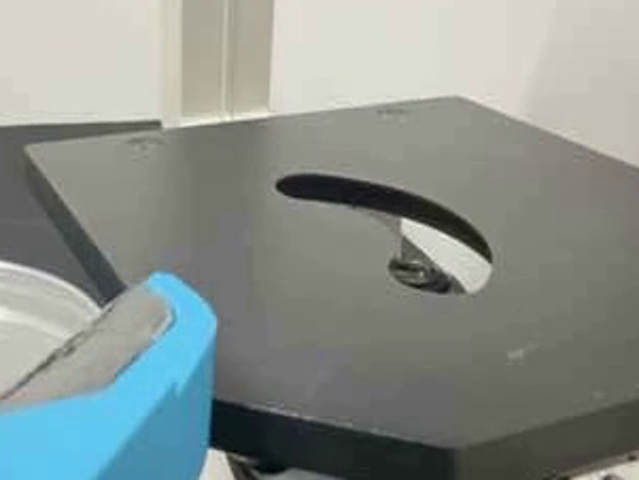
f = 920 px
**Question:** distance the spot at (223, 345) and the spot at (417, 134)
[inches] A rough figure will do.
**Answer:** I get 7in.

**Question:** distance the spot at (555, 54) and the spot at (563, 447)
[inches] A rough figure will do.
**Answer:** I get 12in.

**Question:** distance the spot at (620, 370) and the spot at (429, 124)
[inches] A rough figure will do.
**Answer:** I get 7in.

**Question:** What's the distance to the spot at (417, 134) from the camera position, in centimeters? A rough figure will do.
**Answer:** 36cm, roughly.

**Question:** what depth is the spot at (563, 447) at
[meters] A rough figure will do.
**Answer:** Roughly 0.19m.

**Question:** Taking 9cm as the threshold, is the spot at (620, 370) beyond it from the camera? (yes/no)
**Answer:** yes

